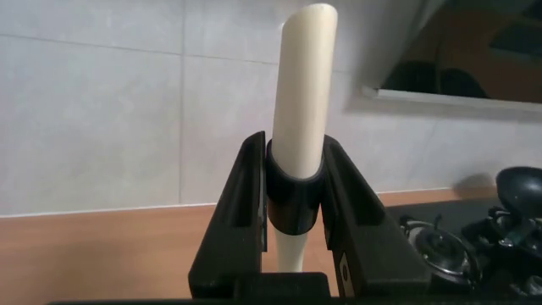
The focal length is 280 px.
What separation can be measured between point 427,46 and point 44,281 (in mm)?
890

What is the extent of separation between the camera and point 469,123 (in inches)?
39.38

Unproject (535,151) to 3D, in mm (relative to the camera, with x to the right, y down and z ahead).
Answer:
(1203, -21, 1231)

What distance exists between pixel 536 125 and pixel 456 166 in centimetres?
40.1

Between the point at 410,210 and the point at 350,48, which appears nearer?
the point at 350,48

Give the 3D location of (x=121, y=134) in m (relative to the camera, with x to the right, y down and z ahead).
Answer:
(-0.330, -0.048, 0.612)

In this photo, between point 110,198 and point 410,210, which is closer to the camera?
point 110,198

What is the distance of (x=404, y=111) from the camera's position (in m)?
0.875

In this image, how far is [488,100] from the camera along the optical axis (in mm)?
771

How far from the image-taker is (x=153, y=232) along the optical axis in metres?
0.647

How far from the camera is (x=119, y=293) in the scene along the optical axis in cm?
49.9

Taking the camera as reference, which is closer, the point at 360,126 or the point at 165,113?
the point at 165,113

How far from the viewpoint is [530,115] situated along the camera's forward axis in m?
1.072

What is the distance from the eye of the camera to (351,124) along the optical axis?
826mm

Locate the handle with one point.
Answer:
[305, 85]

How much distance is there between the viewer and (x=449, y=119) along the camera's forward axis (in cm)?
96.2

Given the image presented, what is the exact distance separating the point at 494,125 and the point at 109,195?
132.4 centimetres

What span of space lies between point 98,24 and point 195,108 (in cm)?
23.6
